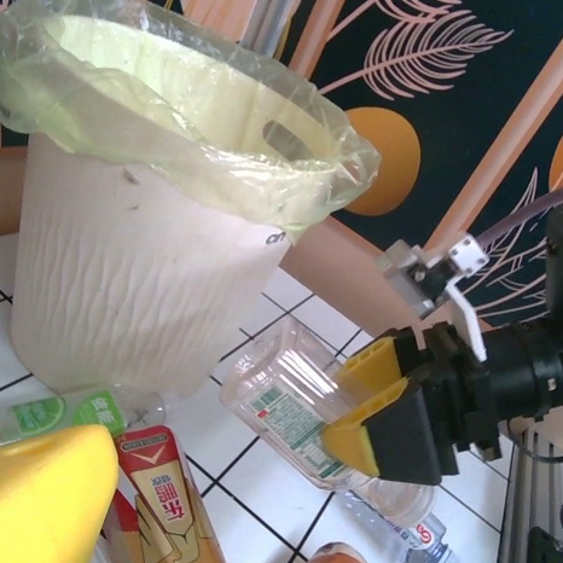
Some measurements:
In the camera picture, the jaws need to travel toward the red-labelled bottle located at (158, 497) by going down.
From the end effector fingertips to the green-labelled bottle located at (62, 412) it is 37.2 cm.
I can touch the pale yellow bag located at (201, 140) with my fingertips by moving 9.7 cm to the left, 1.2 cm up and 25.4 cm forward.
